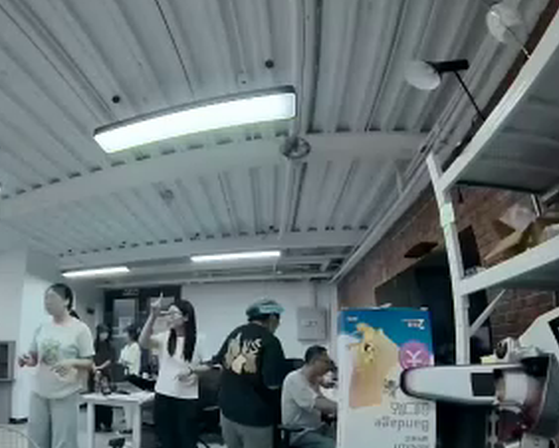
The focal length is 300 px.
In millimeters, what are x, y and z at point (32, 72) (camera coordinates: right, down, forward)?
(-1357, -1083, 1468)

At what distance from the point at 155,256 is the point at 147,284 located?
800mm

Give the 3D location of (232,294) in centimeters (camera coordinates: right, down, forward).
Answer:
(-76.0, 118.6, 510.8)

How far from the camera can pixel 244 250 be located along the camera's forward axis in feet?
13.489

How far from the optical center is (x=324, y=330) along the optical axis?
202.01 inches

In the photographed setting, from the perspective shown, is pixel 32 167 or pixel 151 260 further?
pixel 151 260

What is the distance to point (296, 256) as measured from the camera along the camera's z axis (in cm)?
509.0

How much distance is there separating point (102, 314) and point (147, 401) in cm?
304.1

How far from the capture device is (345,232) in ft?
15.178

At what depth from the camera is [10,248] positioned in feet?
11.068

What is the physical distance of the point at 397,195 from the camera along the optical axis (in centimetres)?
343.3

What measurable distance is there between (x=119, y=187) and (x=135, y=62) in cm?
116.8

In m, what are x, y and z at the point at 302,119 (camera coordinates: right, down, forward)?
(0.195, -0.796, 2.505)

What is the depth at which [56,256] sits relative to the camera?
4.071 meters

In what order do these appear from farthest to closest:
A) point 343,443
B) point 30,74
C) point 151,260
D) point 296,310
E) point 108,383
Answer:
point 296,310 > point 151,260 > point 108,383 > point 30,74 > point 343,443

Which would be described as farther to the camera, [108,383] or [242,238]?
[242,238]

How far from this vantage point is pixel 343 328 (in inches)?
10.74

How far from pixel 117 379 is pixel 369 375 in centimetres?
299.6

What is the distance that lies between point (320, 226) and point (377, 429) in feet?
14.091

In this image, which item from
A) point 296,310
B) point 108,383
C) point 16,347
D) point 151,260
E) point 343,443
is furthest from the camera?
point 296,310

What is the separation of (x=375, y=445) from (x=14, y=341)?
4.698 metres

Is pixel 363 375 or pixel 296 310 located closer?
pixel 363 375

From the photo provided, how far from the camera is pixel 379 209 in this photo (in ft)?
13.213
